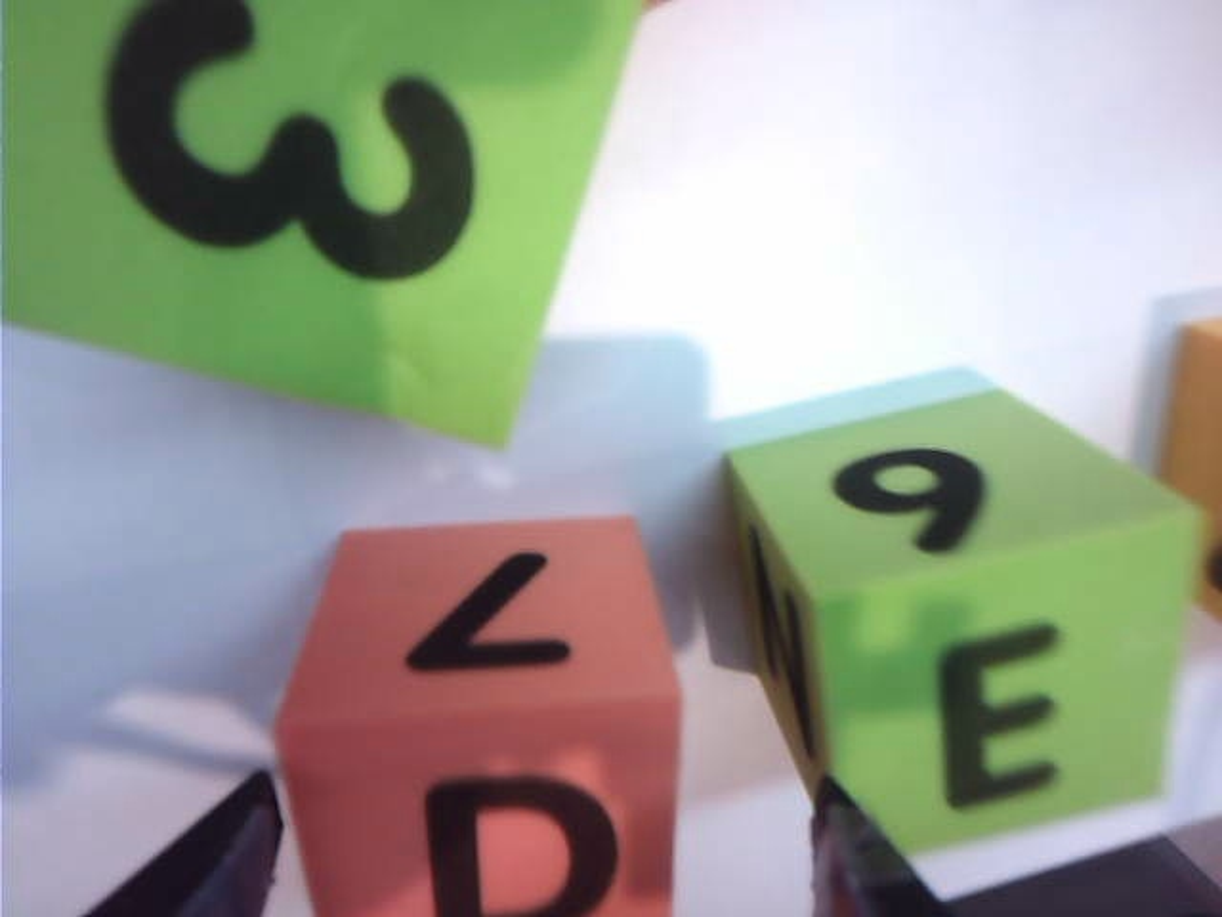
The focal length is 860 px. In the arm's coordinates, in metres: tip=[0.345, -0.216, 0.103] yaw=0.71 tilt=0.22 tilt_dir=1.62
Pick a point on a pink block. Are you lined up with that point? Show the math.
Pink block: pixel (478, 726)
Spot straight below the gripper: (537, 713)
Error right in the image ≈ -0.007 m
Error up in the image ≈ -0.002 m
Image right, in the arm's axes = (cos(yaw), sin(yaw)) = (cos(0.71), sin(0.71)) = (0.758, 0.652)
Image up, in the arm's axes = (-sin(yaw), cos(yaw)) = (-0.652, 0.758)
Move = error right × image right + error up × image up = -0.007 × (0.758, 0.652) + (-0.002) × (-0.652, 0.758) = (-0.004, -0.006) m
Target = tip + move = (0.345, -0.216) + (-0.004, -0.006) = (0.341, -0.222) m
Length of the move = √((-0.004)² + (-0.006)²) = 0.007 m
Lined up (within 0.02 m)? 0.007 < 0.02, so yes
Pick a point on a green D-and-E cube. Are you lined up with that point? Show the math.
Green D-and-E cube: pixel (969, 583)
Spot straight below the gripper: (537, 713)
Error right in the image ≈ 0.055 m
Error up in the image ≈ 0.017 m
Image right, in the arm's axes = (cos(yaw), sin(yaw)) = (cos(0.71), sin(0.71)) = (0.758, 0.652)
Image up, in the arm's axes = (-sin(yaw), cos(yaw)) = (-0.652, 0.758)
Move = error right × image right + error up × image up = 0.055 × (0.758, 0.652) + 0.017 × (-0.652, 0.758) = (0.031, 0.049) m
Target = tip + move = (0.345, -0.216) + (0.031, 0.049) = (0.376, -0.167) m
Length of the move = √(0.031² + 0.049²) = 0.058 m
Lined up (within 0.02 m)? 0.058 ≥ 0.02, so no
